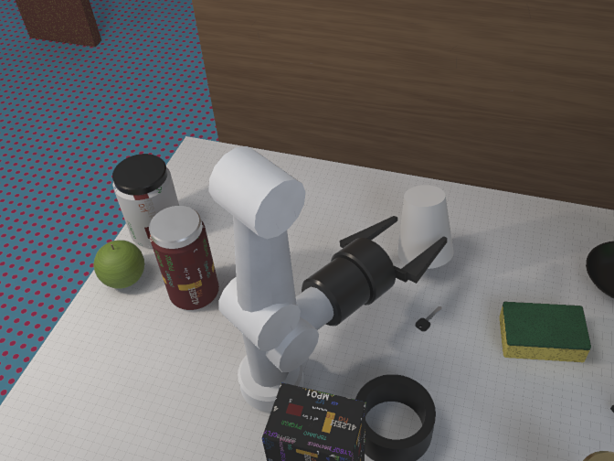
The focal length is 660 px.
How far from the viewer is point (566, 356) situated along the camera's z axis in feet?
2.90

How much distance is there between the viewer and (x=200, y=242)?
0.90 m

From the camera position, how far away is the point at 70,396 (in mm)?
901

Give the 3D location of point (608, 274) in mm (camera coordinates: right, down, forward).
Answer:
(453, 66, 988)

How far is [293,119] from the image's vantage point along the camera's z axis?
134.4 cm

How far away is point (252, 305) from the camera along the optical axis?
73.2cm

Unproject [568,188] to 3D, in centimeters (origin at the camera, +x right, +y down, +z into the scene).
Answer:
(49.8, -7.9, 125.3)

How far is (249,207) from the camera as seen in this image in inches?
24.35

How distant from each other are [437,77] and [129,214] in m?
0.58

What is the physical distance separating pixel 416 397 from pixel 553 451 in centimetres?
17.8

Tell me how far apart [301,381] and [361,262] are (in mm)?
176

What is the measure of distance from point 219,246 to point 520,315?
0.47 metres

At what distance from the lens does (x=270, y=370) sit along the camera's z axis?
2.714 ft

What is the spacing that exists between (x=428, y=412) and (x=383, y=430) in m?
0.07

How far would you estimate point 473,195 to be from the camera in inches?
44.24

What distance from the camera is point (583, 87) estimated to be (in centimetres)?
109.6

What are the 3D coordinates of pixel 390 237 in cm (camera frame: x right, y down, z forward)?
(13.5, 1.1, 106.8)

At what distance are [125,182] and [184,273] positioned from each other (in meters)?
0.18
